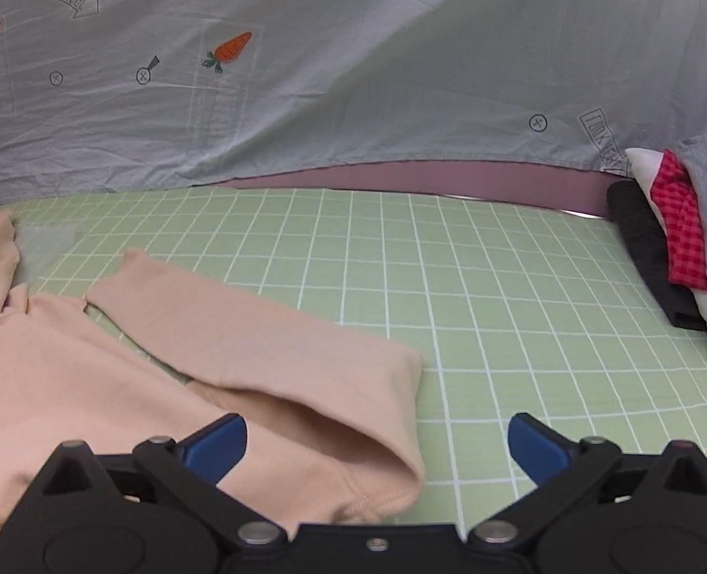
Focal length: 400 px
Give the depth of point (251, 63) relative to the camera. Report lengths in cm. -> 45.9 cm
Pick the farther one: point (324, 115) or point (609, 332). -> Point (324, 115)
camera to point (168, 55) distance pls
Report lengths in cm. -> 44.6 cm
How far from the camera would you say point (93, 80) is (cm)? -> 46.9 cm
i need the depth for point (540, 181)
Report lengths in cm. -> 54.3 cm
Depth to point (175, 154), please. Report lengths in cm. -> 53.5 cm
